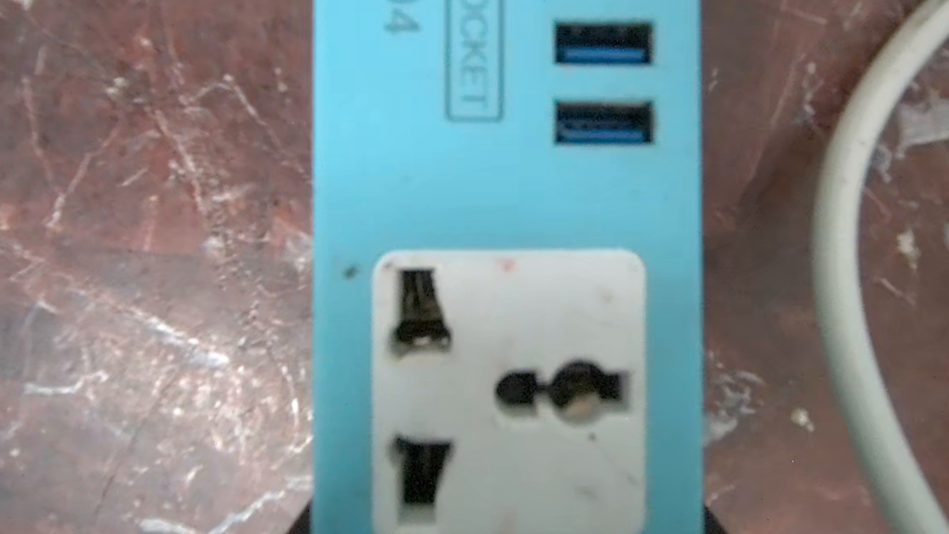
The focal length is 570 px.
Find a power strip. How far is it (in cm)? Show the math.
Location: (510, 354)
Edges: (314, 219), (700, 219)
Apparent span = 700 - 314 = 386 px
Real span ≈ 4.8 cm
Depth = focal length * real span / apparent span = 570 * 4.8 / 386 = 7.1 cm
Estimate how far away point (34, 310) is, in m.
0.109
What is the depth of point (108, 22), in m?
0.103
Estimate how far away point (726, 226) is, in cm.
11.5
